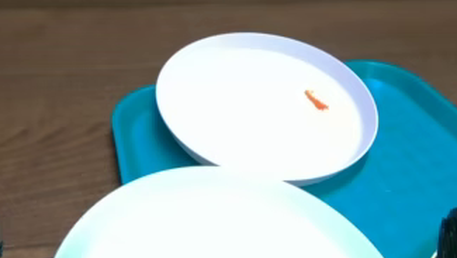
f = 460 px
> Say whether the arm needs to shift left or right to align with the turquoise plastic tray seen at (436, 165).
right
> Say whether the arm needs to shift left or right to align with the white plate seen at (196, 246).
left
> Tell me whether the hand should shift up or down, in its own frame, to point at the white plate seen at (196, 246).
down
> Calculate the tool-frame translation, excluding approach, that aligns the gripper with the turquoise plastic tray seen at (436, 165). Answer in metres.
right 0.176 metres / down 0.161 metres
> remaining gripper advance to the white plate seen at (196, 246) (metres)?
0.128 metres
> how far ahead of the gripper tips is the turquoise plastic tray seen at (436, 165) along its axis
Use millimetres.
224 millimetres
